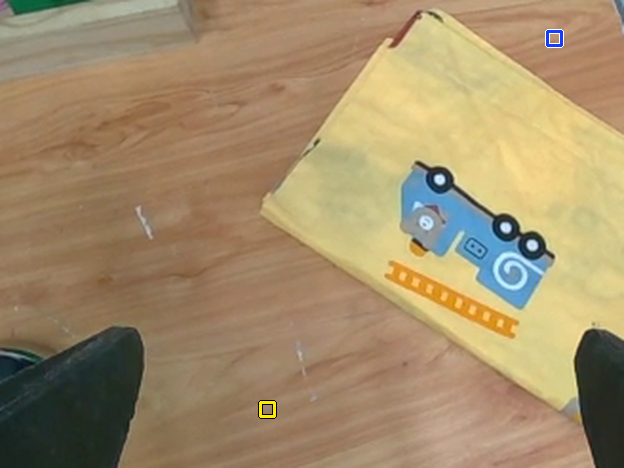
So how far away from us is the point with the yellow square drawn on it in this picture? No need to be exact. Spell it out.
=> fifty centimetres
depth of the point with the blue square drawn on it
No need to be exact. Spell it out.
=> fifty-four centimetres
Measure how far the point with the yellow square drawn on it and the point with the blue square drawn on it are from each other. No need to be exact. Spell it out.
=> thirty-four centimetres
